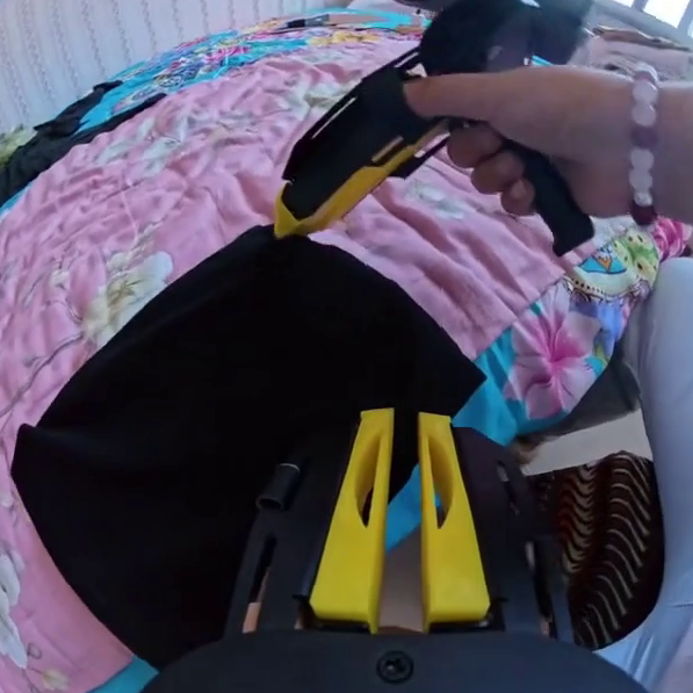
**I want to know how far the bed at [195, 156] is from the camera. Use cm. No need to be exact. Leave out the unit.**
39

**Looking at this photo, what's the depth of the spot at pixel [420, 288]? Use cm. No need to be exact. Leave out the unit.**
24

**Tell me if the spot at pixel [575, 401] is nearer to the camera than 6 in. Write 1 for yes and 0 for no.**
0

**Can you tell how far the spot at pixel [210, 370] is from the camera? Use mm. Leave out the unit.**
192

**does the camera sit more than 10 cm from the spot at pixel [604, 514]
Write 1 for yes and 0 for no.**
1

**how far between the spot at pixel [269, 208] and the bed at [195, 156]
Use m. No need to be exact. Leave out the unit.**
0.21

